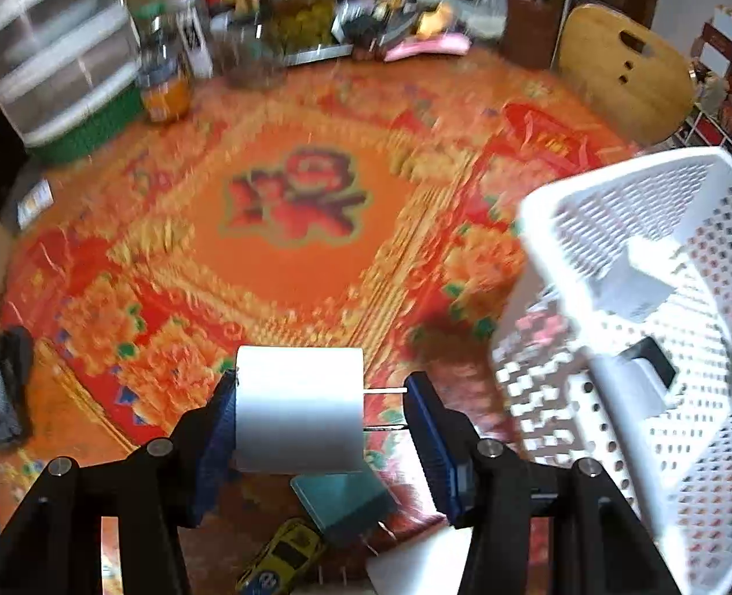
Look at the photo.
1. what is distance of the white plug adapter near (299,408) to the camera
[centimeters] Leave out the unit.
10.5
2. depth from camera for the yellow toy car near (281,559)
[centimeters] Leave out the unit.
14.8
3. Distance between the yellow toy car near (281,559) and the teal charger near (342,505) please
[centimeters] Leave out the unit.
4.7
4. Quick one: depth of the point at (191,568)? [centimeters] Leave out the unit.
16.0
